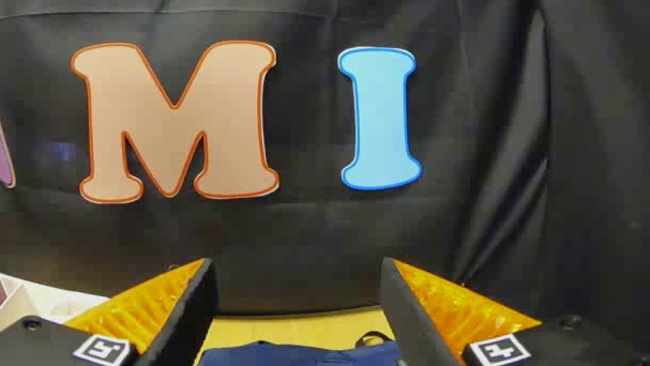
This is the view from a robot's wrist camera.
distance pixel column 432, row 81 to the yellow table at column 286, row 329:
70.3 cm
Euclidean distance pixel column 53, row 18 to pixel column 222, row 228:
57.4 cm
which nearer pixel column 484, row 18 or pixel column 187, row 100:
pixel column 187, row 100
deeper of pixel column 53, row 18 and the yellow table at column 286, row 329:
the yellow table at column 286, row 329
pixel column 184, row 257 distance to camera:
62.8 cm
depth reading for pixel column 432, row 81:
71.2 cm
distance from camera to pixel column 222, row 228:
62.2 cm
range to pixel column 584, row 76:
68.2 cm
